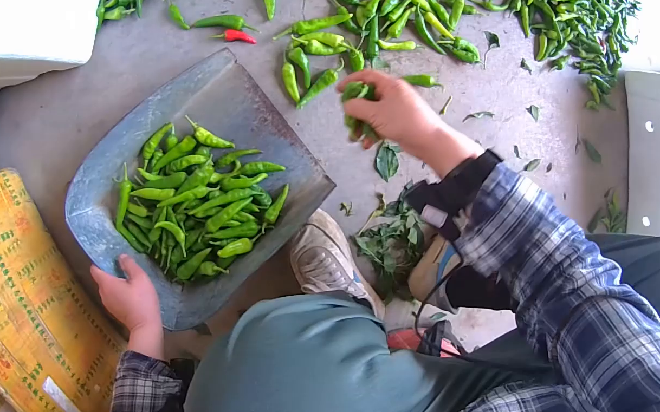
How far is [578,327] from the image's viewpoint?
19.4 cm

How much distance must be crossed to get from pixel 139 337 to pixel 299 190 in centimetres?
31.0

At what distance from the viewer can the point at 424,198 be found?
0.324m

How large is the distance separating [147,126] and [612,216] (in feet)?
3.340

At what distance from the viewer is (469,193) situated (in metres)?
0.297

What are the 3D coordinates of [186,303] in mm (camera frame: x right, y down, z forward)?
(-229, 144, 472)

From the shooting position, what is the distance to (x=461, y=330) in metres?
0.647

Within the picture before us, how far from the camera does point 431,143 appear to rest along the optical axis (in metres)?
0.309

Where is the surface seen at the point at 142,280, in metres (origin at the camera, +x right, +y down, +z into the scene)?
(-0.240, 0.084, 0.365)

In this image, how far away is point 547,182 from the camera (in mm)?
573

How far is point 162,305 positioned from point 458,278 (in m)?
0.462

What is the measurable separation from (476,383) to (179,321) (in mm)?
397

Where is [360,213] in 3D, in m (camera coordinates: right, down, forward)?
(0.050, 0.012, 0.535)

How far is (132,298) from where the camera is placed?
354 millimetres

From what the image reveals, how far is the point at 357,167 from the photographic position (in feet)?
1.686

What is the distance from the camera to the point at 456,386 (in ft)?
0.803

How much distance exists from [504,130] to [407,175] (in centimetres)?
20.8

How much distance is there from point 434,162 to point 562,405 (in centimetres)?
25.0
